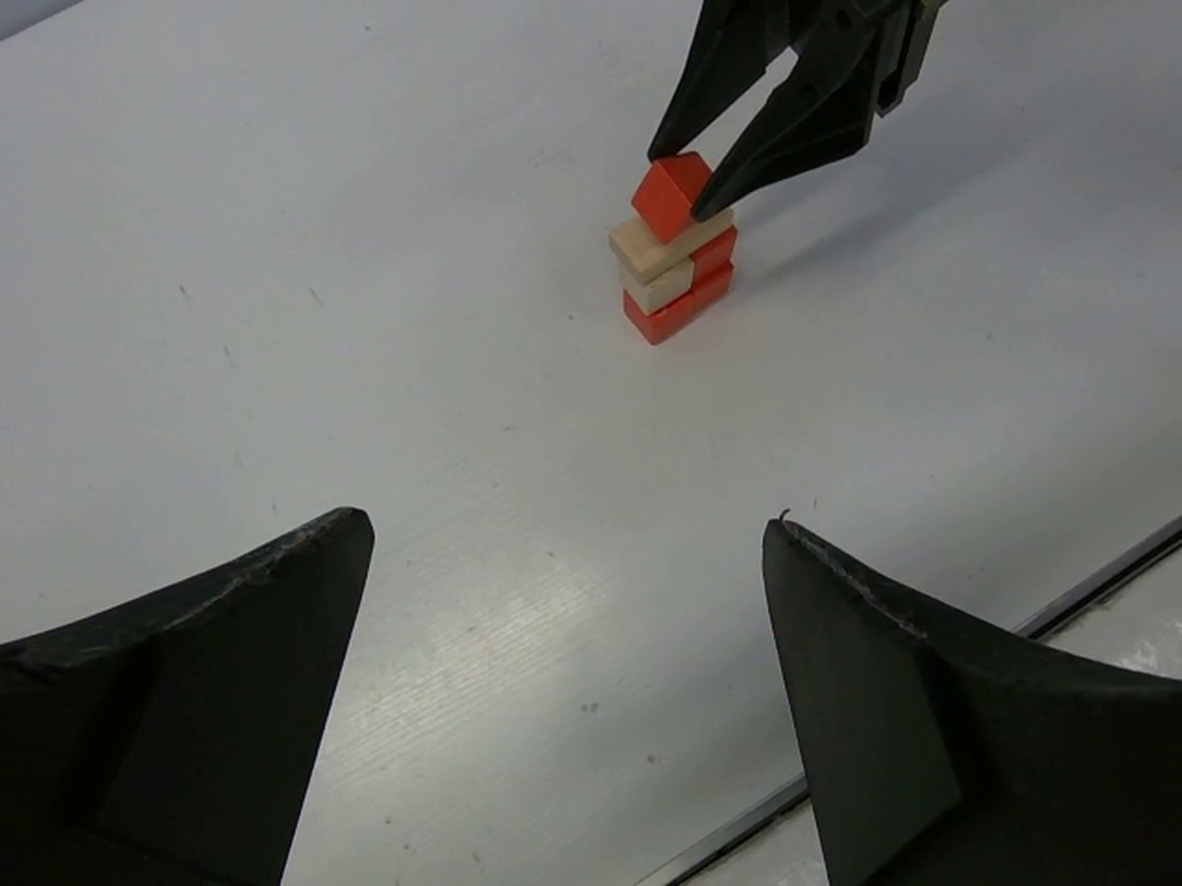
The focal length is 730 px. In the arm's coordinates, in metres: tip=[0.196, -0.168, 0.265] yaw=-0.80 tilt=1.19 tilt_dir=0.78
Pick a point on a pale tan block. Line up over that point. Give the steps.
Pale tan block: at (671, 285)
Where the gripper would land: (595, 624)
Error right in the image ≈ 0.041 m
Error up in the image ≈ 0.170 m
Image right, in the arm's axes = (cos(yaw), sin(yaw)) = (cos(-0.80), sin(-0.80)) = (0.697, -0.717)
Image up, in the arm's axes = (-sin(yaw), cos(yaw)) = (0.717, 0.697)
Move = error right × image right + error up × image up = 0.041 × (0.697, -0.717) + 0.170 × (0.717, 0.697) = (0.150, 0.089) m
Goal = tip + move = (0.196, -0.168) + (0.150, 0.089) = (0.346, -0.079) m
Length of the move = √(0.150² + 0.089²) = 0.174 m
Lined up before the move (within 0.02 m)? 0.174 ≥ 0.02, so no
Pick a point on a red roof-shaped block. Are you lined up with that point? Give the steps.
Red roof-shaped block: at (662, 202)
Where the gripper would land: (595, 624)
Error right in the image ≈ 0.033 m
Error up in the image ≈ 0.184 m
Image right, in the arm's axes = (cos(yaw), sin(yaw)) = (cos(-0.80), sin(-0.80)) = (0.697, -0.717)
Image up, in the arm's axes = (-sin(yaw), cos(yaw)) = (0.717, 0.697)
Move = error right × image right + error up × image up = 0.033 × (0.697, -0.717) + 0.184 × (0.717, 0.697) = (0.155, 0.105) m
Goal = tip + move = (0.196, -0.168) + (0.155, 0.105) = (0.351, -0.063) m
Length of the move = √(0.155² + 0.105²) = 0.187 m
Lined up (within 0.02 m)? 0.187 ≥ 0.02, so no
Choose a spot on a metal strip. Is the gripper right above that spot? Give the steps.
Metal strip: at (1164, 543)
Where the gripper would land: (595, 624)
Error right in the image ≈ 0.306 m
Error up in the image ≈ 0.042 m
Image right, in the arm's axes = (cos(yaw), sin(yaw)) = (cos(-0.80), sin(-0.80)) = (0.697, -0.717)
Image up, in the arm's axes = (-sin(yaw), cos(yaw)) = (0.717, 0.697)
Move = error right × image right + error up × image up = 0.306 × (0.697, -0.717) + 0.042 × (0.717, 0.697) = (0.243, -0.190) m
Goal = tip + move = (0.196, -0.168) + (0.243, -0.190) = (0.439, -0.358) m
Length of the move = √(0.243² + (-0.190)²) = 0.308 m
Lined up (within 0.02 m)? 0.308 ≥ 0.02, so no
